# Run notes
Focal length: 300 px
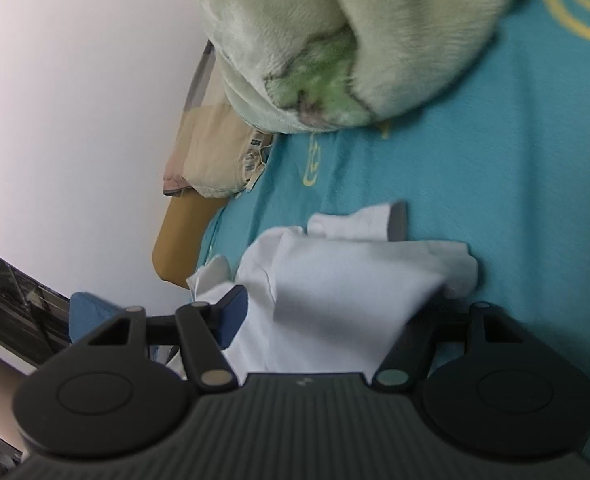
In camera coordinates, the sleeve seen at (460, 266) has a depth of 0.093 meters.
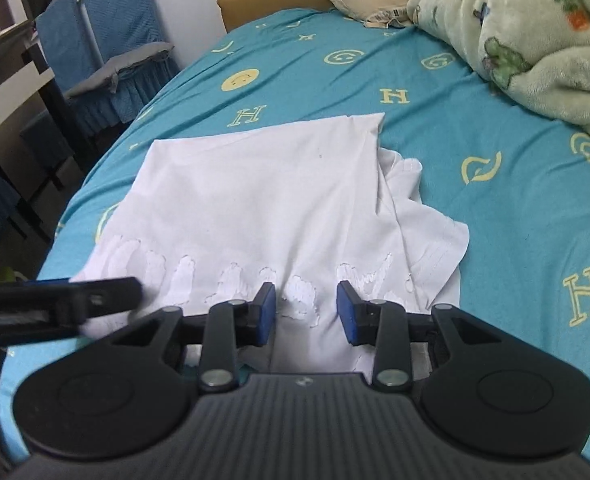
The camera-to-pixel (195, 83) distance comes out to 0.517 meters.
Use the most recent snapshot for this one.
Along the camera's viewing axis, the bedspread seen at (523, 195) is 0.229 meters out.
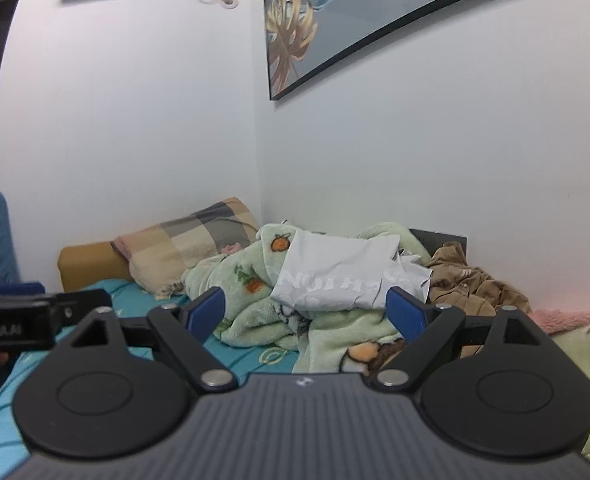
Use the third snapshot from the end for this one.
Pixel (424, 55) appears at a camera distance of 0.112 meters.
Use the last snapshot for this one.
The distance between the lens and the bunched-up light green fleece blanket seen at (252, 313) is 0.694 meters.
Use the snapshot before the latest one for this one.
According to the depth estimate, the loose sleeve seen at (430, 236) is 0.167 meters from the camera.
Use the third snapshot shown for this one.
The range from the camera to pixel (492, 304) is 0.455 meters.
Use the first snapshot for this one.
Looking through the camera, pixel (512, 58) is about 0.093 meters away.
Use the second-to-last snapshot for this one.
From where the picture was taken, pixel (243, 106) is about 0.406 meters away.
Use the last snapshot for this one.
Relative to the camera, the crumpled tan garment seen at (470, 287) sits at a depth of 0.490 meters.
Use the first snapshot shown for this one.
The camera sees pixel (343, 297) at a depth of 0.123 meters.
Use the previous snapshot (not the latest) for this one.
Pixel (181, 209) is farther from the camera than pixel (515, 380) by 0.155 meters.
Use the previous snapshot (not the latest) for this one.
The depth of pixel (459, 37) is 0.367 meters.
